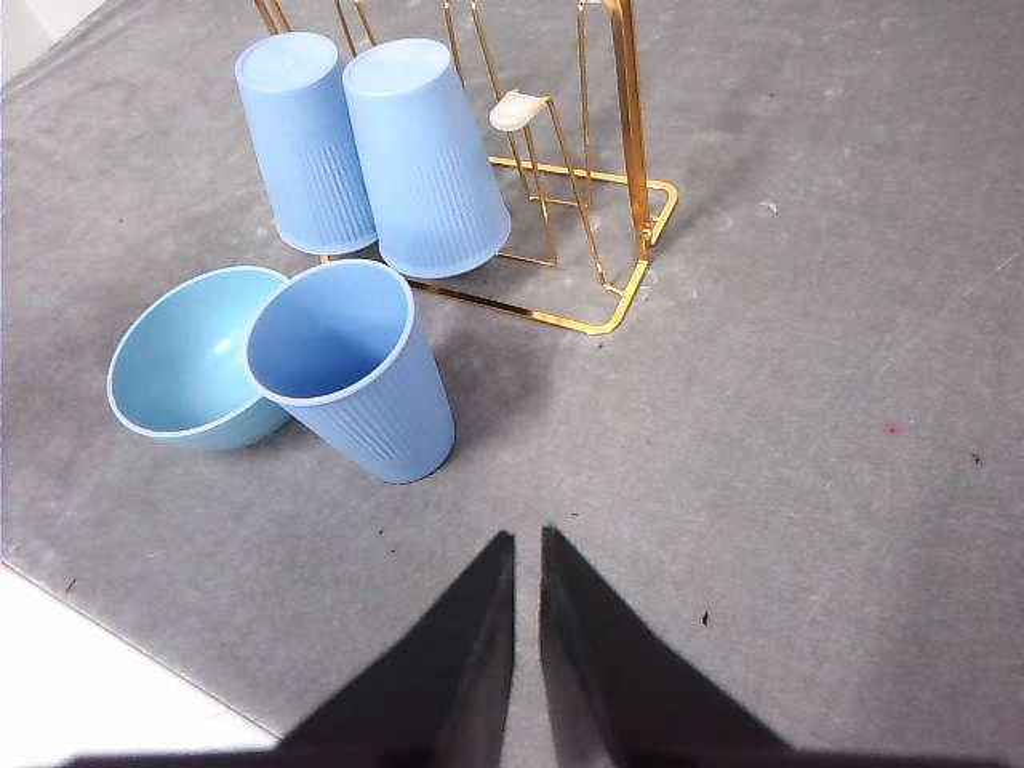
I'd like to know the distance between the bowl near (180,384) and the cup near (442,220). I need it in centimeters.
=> 19.9 cm
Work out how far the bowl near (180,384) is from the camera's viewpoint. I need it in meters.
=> 0.451 m
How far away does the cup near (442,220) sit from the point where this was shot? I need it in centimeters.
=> 40.0 cm
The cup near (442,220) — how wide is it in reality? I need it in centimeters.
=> 6.6 cm
